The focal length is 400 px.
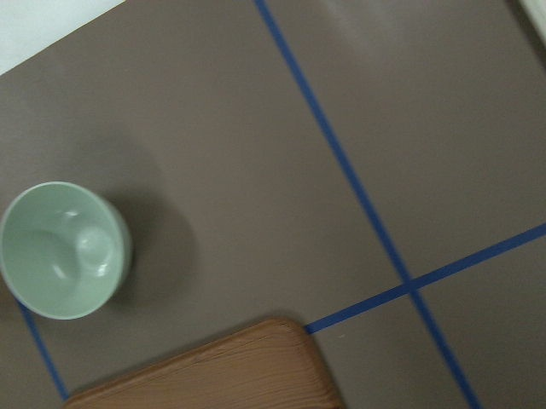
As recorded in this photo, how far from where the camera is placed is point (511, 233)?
14.53 inches

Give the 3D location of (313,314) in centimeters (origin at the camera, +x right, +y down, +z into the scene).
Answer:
(4.0, 10.9, 40.1)

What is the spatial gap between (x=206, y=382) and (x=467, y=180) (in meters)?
0.330

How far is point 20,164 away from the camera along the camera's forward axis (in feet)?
1.523

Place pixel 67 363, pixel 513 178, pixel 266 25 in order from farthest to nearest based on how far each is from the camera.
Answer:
pixel 67 363, pixel 266 25, pixel 513 178

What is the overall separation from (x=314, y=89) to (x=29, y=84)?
1.099 feet

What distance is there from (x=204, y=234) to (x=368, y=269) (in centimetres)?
17.3

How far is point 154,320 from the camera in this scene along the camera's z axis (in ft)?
1.416

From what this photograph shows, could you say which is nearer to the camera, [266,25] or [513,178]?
[513,178]

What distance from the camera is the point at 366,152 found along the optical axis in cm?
39.4

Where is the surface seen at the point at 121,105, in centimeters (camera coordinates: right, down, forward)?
(-16.9, -11.3, 44.2)

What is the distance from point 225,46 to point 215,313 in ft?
0.930

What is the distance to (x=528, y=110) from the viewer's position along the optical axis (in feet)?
1.206

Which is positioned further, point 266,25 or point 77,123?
point 77,123

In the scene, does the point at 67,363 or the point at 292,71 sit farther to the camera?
the point at 67,363

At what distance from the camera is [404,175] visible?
38.7cm

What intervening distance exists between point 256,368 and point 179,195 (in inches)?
7.74

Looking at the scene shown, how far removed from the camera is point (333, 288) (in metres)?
0.398

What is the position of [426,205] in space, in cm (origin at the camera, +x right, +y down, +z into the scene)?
(14.8, -0.1, 38.3)

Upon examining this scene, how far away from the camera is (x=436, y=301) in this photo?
38.0cm

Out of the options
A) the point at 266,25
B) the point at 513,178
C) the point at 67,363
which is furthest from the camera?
the point at 67,363

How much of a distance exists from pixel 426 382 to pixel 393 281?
0.100m

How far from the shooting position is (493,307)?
0.371 m
